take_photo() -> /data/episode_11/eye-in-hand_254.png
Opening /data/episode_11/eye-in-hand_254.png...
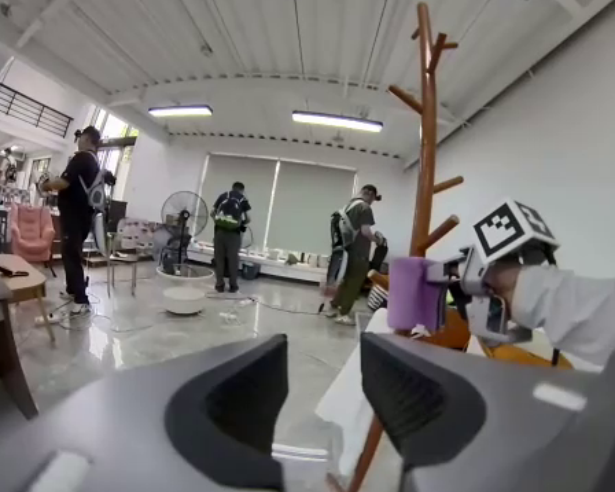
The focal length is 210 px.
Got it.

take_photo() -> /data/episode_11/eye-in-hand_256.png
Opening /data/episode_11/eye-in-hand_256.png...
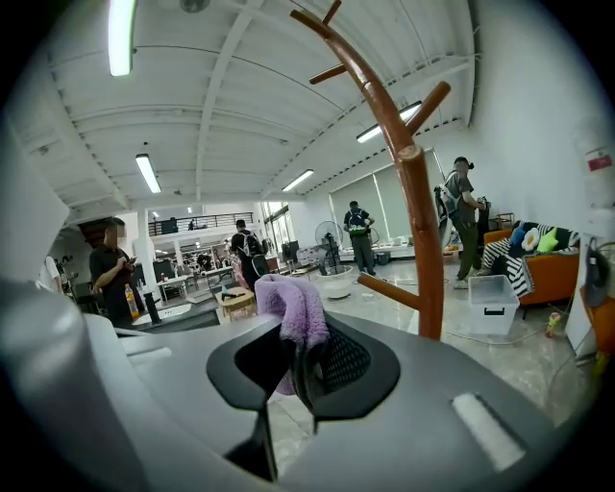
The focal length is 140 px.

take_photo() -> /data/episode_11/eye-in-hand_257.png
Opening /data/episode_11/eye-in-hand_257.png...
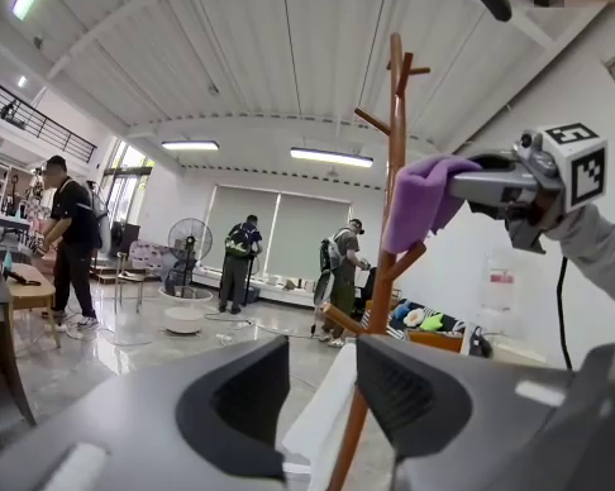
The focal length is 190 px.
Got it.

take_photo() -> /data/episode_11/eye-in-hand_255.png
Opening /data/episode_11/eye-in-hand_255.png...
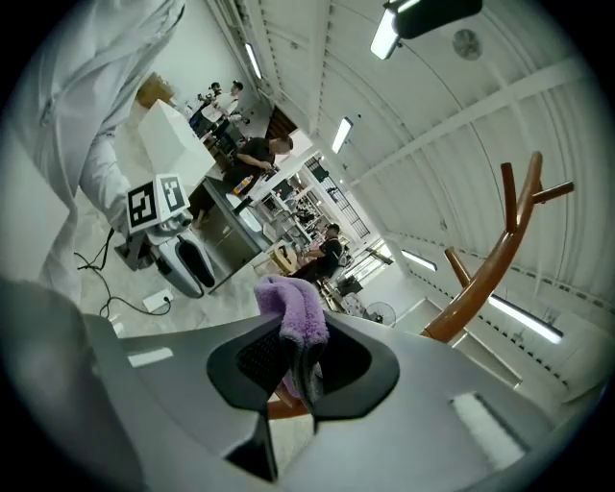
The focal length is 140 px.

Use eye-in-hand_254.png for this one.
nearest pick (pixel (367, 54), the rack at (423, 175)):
rack at (423, 175)
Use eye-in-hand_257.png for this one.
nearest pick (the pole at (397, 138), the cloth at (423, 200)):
cloth
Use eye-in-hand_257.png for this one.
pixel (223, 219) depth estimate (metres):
4.42
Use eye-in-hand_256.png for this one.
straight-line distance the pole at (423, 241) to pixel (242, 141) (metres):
2.79
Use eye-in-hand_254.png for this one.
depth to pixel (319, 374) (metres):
1.40
